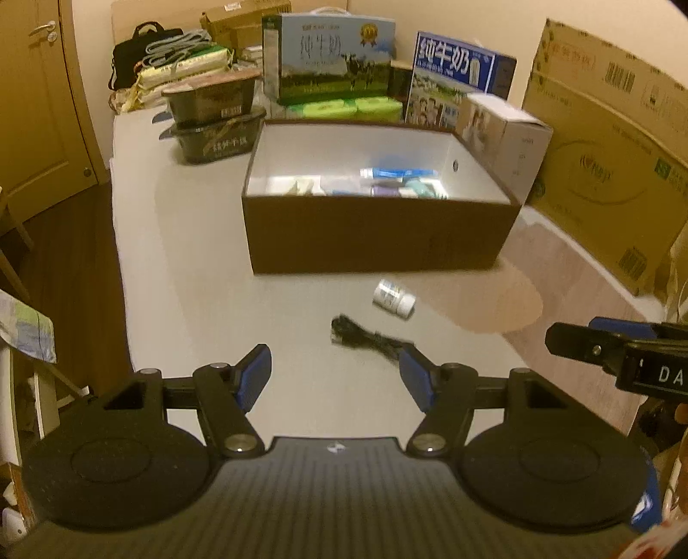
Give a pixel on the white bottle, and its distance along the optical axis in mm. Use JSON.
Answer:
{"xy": [393, 297], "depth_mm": 360}

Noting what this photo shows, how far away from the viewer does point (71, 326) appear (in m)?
0.808

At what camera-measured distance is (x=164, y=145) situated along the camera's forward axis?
0.659 metres

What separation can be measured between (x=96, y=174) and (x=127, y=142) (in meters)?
1.045

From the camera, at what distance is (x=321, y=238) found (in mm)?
362

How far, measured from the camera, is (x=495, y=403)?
83mm

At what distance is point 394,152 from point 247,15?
3.903 feet

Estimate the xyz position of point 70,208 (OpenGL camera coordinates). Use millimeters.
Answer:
(-1406, 342, -1244)

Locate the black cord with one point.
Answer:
(370, 337)

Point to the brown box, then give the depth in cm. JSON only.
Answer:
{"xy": [378, 231], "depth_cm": 36.2}

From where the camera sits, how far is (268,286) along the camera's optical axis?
38.7 cm

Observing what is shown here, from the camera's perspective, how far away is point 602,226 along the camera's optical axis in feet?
1.449

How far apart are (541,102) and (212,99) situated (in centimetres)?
63.2

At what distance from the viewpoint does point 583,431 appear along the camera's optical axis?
0.050 metres

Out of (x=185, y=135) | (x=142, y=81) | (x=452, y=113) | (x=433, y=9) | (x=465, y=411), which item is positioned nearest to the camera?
(x=465, y=411)

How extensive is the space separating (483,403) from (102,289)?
1216mm

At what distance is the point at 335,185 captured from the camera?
551 millimetres

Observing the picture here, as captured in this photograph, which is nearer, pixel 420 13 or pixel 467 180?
pixel 467 180

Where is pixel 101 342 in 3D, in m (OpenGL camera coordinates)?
(-0.732, -0.216, -0.792)

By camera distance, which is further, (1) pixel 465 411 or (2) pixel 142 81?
(2) pixel 142 81
